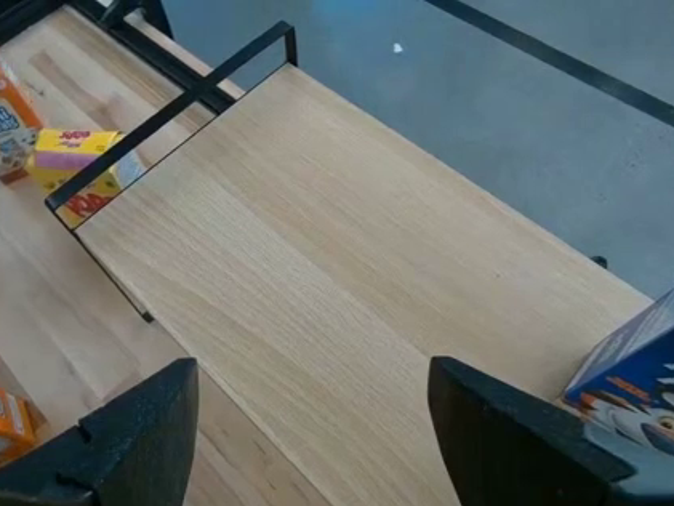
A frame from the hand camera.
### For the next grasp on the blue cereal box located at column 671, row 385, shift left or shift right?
right

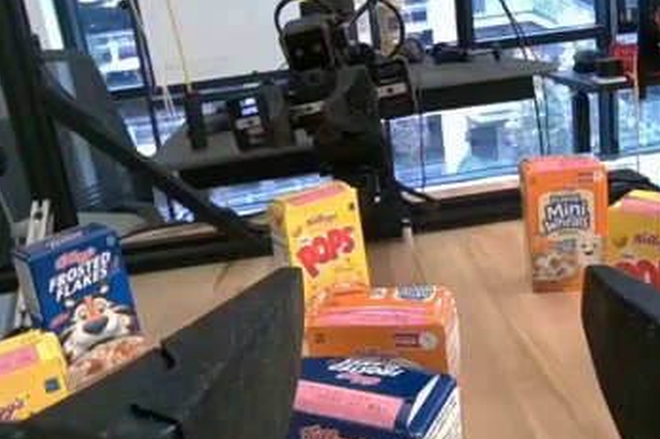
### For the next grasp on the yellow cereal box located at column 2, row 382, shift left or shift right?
left

